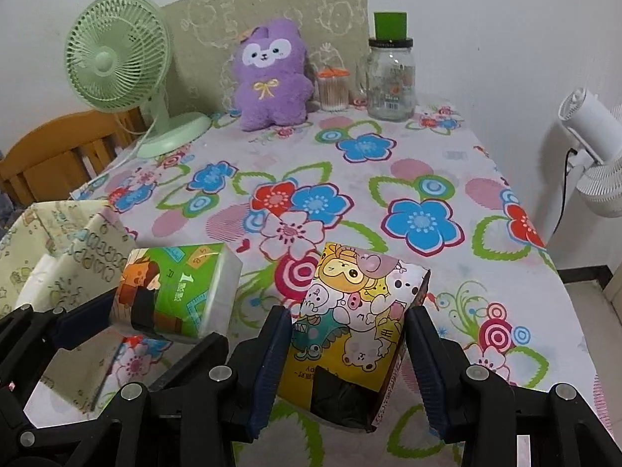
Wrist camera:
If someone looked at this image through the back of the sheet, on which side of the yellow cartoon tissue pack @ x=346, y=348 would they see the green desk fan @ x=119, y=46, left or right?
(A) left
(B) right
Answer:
(B) right
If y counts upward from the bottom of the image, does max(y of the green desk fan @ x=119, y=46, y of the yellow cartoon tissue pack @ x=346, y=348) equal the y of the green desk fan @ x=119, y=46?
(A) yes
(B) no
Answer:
(A) yes
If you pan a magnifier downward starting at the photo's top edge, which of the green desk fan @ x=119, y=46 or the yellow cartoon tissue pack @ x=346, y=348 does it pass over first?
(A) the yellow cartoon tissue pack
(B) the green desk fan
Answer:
(B) the green desk fan
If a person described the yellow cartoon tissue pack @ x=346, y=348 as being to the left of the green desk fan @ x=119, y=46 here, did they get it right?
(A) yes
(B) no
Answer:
(B) no
